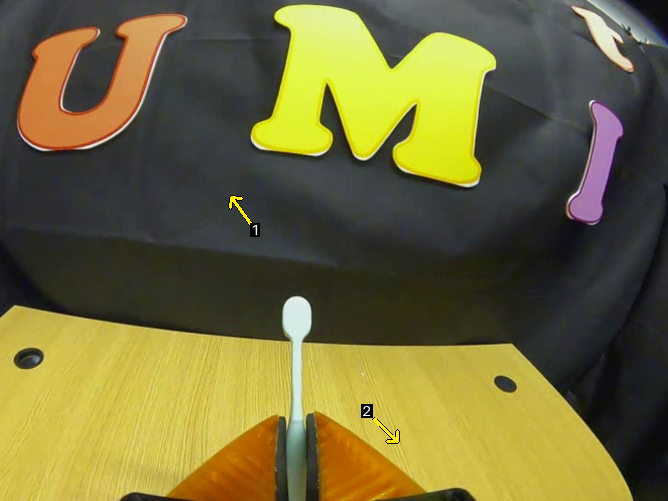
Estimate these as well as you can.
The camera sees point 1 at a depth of 418 mm.
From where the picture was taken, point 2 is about 335 mm away.
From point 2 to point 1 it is 426 mm.
